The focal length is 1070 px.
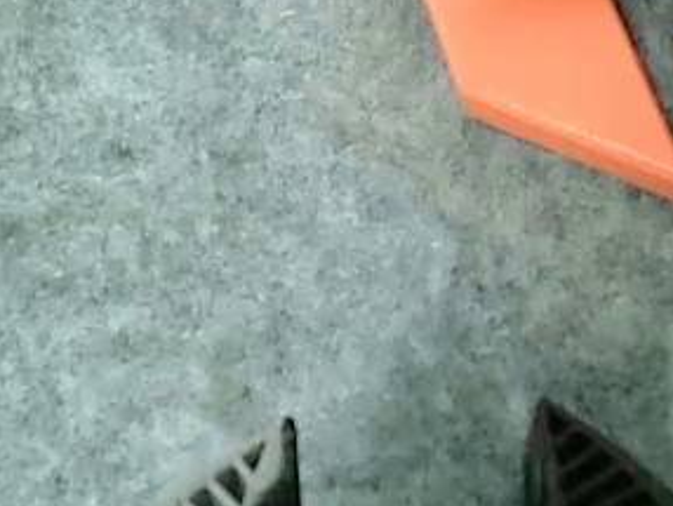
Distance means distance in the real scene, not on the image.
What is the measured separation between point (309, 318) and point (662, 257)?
0.156 feet

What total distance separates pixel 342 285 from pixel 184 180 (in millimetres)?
27

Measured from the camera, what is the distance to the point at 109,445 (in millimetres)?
146

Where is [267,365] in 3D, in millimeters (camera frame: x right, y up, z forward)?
(-9, -15, 145)

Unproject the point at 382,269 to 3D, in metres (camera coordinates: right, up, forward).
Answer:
(0.006, -0.002, 0.145)

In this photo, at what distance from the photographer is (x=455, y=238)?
5.68 inches

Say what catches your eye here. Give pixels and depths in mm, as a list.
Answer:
- orange parallelogram (530,55): 144 mm

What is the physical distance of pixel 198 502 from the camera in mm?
108

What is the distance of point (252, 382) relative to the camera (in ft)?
0.475

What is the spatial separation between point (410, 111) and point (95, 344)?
0.178 ft

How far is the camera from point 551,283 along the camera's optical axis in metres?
0.141

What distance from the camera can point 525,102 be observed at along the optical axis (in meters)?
0.142

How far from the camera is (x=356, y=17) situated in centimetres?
15.3

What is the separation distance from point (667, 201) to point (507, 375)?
0.031 meters

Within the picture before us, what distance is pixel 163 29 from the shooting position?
0.516ft
